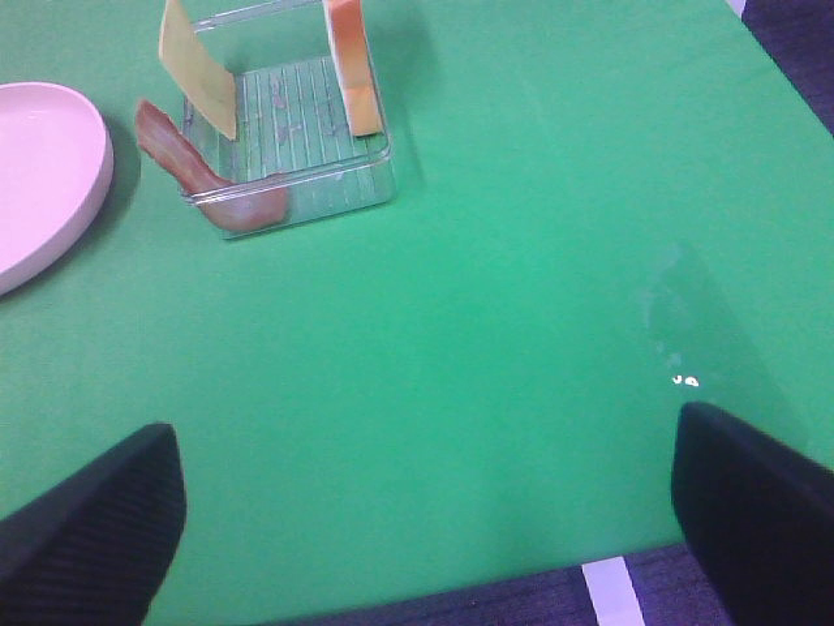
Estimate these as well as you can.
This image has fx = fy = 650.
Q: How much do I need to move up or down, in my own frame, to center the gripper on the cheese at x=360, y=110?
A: up 2.9 cm
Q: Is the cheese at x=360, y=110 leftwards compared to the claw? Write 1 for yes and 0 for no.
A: 1
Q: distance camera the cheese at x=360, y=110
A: around 44.1 cm
